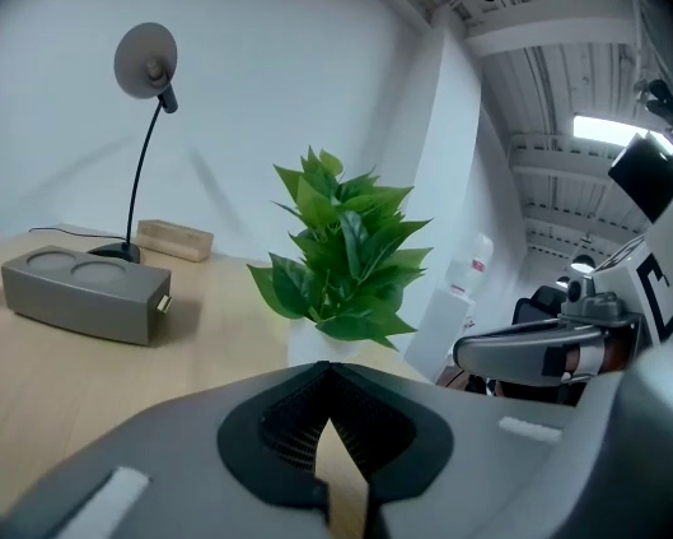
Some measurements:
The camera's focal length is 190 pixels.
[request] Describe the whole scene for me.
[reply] A light wooden table stands by a pale wall, holding a leafy green plant in a white pot, a lamp, a grey box-like object with two round recesses on top and a small wooden block-like item. Gripper jaws reach in from the bottom, and part of a robot arm is on the right. Behind it is a room with a white beamed ceiling and a bright ceiling light.
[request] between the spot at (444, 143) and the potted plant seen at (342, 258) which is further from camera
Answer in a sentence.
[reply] That's the spot at (444, 143).
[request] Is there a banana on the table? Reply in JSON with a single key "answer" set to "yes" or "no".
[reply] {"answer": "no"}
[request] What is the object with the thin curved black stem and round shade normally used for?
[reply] It is a desk lamp, used to light up a work area.
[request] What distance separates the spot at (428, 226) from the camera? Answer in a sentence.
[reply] It's roughly 902 mm from the lens.
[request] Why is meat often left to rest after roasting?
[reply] Resting lets the juices settle back through the meat, so less runs out when it is cut.
